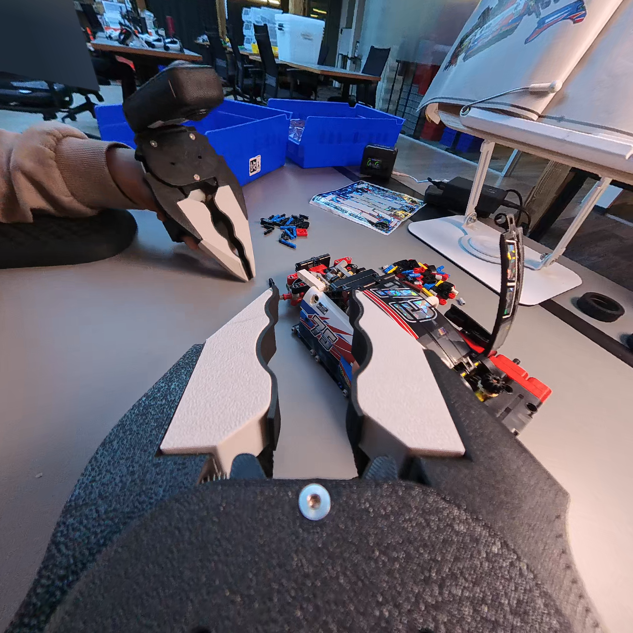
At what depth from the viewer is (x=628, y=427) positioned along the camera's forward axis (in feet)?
0.74

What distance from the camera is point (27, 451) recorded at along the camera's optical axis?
0.17m

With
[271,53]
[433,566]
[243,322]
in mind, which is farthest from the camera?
[271,53]

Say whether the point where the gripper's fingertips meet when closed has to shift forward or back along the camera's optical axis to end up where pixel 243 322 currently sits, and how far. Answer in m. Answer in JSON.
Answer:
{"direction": "back", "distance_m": 0.047}

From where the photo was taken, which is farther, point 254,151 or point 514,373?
point 254,151

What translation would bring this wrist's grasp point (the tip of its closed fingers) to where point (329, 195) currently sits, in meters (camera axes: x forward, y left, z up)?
(0.348, -0.025, 0.213)

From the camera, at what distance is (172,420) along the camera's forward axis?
2.68 inches

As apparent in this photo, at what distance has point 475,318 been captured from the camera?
0.31 m

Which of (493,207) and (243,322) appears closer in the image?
(243,322)

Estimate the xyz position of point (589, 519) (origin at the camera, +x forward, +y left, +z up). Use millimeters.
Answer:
(173, -178, -132)

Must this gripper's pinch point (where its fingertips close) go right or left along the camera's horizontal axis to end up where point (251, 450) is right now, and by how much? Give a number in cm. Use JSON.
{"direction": "left", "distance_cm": 1.7}

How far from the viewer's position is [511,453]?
0.202 ft

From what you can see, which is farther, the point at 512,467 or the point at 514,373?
the point at 514,373

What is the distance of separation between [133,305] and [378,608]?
30.5cm

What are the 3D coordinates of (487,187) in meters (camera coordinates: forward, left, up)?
(0.504, -0.324, 0.244)

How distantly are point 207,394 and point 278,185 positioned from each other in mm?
544

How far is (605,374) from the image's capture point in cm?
26.5

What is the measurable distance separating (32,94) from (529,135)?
3.19 m

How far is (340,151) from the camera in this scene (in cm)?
63.9

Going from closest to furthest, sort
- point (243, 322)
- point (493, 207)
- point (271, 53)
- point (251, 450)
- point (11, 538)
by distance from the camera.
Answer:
point (251, 450), point (243, 322), point (11, 538), point (493, 207), point (271, 53)

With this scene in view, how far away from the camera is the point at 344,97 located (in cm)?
307.3

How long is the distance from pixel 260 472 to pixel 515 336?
0.33m

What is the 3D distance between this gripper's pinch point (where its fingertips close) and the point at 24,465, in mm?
209

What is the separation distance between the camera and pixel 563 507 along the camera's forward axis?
6.84 inches

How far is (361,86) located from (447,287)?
4.00 m

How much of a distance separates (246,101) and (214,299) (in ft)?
17.25

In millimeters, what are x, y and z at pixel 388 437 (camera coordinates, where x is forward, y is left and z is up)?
(66, -18, -30)
